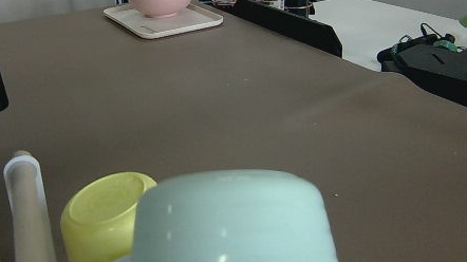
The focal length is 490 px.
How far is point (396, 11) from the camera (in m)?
1.548
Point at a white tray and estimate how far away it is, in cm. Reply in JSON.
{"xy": [194, 17], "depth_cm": 122.0}
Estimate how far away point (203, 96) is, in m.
0.783
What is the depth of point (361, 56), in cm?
117.5
